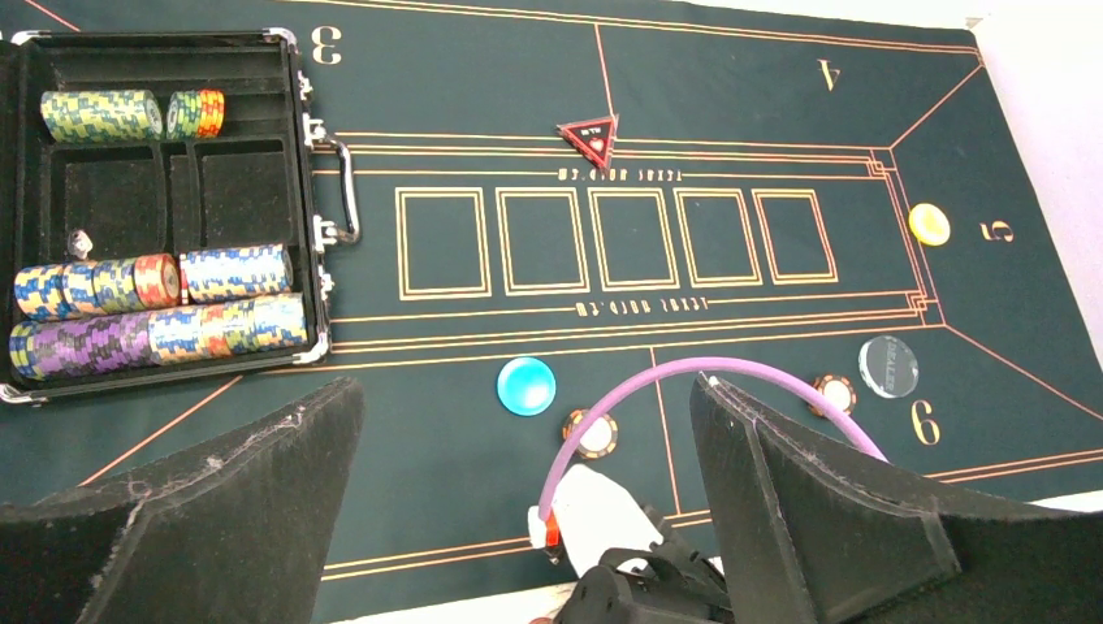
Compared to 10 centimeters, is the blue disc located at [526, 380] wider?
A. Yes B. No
B
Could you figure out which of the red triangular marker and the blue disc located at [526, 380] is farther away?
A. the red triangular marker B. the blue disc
A
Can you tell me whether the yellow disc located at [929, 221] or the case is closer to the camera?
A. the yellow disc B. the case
B
